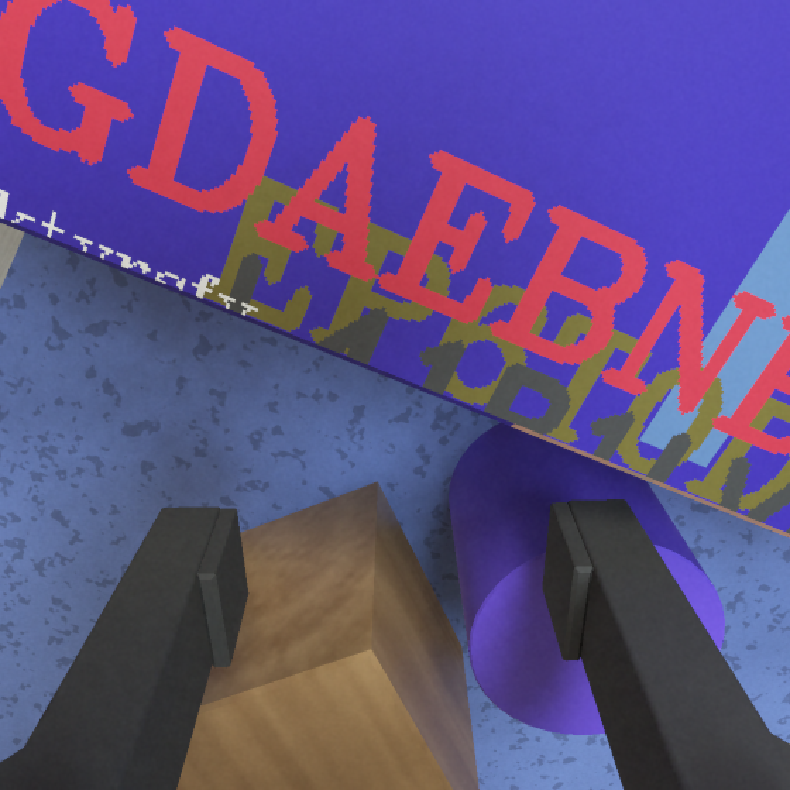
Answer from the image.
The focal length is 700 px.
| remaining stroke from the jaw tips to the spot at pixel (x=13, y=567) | 5 cm |
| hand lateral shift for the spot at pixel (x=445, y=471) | Right by 1 cm |
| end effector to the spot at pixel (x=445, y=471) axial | 5 cm |
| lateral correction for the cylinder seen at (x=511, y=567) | Right |
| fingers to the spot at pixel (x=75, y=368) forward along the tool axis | 5 cm |
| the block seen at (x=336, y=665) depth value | 11 cm |
